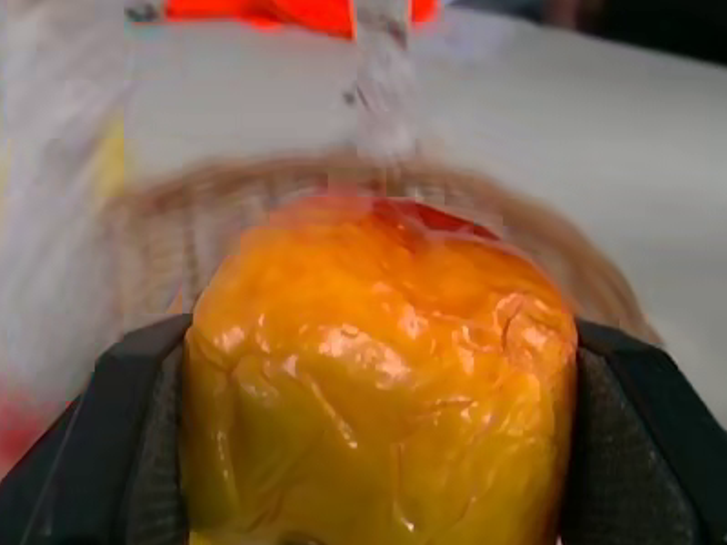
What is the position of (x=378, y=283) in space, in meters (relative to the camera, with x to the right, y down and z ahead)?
(0.002, 0.001, 0.084)

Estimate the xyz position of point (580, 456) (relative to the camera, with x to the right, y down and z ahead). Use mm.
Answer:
(25, 21, 85)

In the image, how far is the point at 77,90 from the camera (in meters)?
0.110

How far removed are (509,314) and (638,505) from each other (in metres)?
0.024

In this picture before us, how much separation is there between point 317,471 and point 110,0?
0.081 m

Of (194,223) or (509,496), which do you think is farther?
(194,223)

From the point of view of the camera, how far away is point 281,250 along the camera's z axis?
87mm

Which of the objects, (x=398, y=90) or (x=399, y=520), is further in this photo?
(x=398, y=90)

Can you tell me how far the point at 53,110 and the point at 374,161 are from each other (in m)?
0.170

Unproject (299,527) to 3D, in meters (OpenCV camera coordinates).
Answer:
(-0.007, 0.029, 0.082)

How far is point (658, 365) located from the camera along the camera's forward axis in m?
0.081

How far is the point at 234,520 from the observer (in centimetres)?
8.3

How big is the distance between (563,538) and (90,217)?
0.086 meters

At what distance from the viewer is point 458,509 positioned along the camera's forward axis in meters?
0.077

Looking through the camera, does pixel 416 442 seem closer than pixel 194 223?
Yes

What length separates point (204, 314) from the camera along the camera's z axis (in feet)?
0.278

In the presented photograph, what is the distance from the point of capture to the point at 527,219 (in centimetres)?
24.7

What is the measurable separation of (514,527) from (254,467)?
1.16 inches

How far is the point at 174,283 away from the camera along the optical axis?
0.945 ft

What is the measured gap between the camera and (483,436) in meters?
0.077

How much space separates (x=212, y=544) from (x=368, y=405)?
0.096ft
